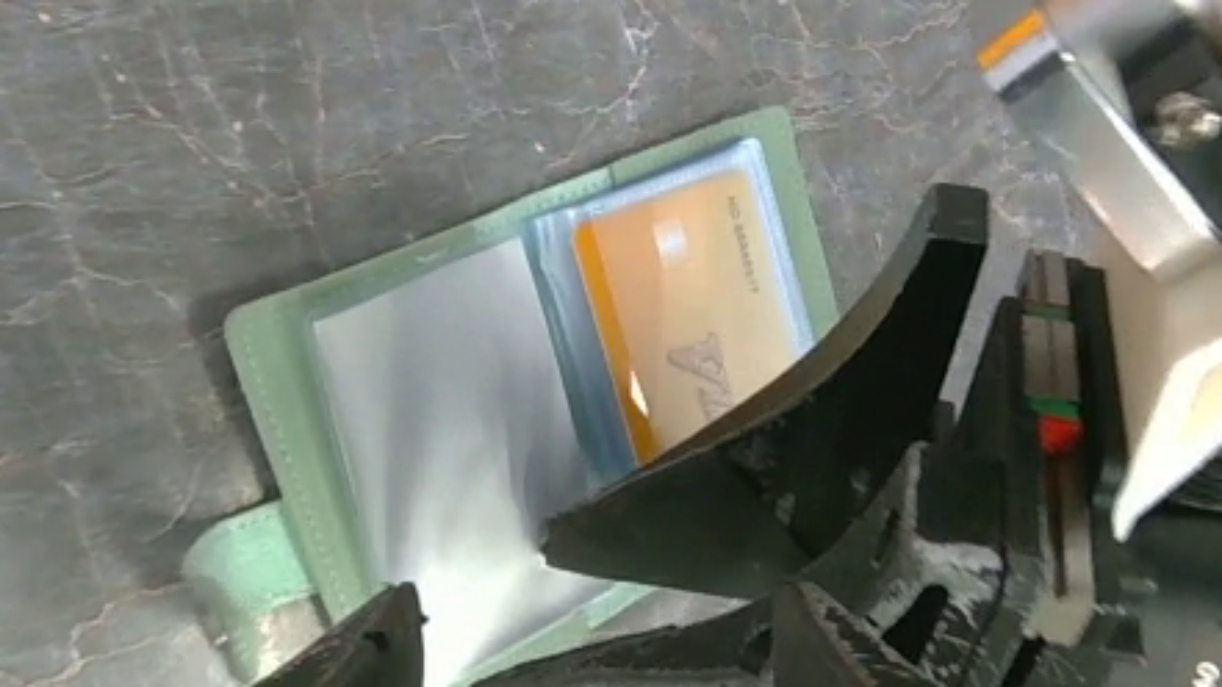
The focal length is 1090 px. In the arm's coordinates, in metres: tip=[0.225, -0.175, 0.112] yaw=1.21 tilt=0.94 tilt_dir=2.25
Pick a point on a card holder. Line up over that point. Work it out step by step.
Card holder: at (436, 400)
Where the gripper would land: (329, 528)
Gap right in the image: about 0.025 m
Gap up in the image: about 0.028 m
Image right, in the arm's axes = (cos(yaw), sin(yaw)) = (cos(1.21), sin(1.21)) = (0.353, 0.936)
Image up, in the arm's axes = (-sin(yaw), cos(yaw)) = (-0.936, 0.353)
Move = gap right * image right + gap up * image up = 0.025 * (0.353, 0.936) + 0.028 * (-0.936, 0.353) = (-0.017, 0.033) m
Goal = tip + move = (0.225, -0.175) + (-0.017, 0.033) = (0.208, -0.142) m
Length of the move = sqrt((-0.017)^2 + 0.033^2) = 0.037 m
Lined up before the move (within 0.02 m)? 0.037 >= 0.02, so no
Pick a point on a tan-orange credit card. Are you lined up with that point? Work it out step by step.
Tan-orange credit card: at (683, 306)
Where the gripper would land: (329, 528)
Gap right in the image: about 0.086 m
Gap up in the image: about 0.050 m
Image right, in the arm's axes = (cos(yaw), sin(yaw)) = (cos(1.21), sin(1.21)) = (0.353, 0.936)
Image up, in the arm's axes = (-sin(yaw), cos(yaw)) = (-0.936, 0.353)
Move = gap right * image right + gap up * image up = 0.086 * (0.353, 0.936) + 0.050 * (-0.936, 0.353) = (-0.016, 0.098) m
Goal = tip + move = (0.225, -0.175) + (-0.016, 0.098) = (0.209, -0.077) m
Length of the move = sqrt((-0.016)^2 + 0.098^2) = 0.099 m
Lined up (within 0.02 m)? 0.099 >= 0.02, so no
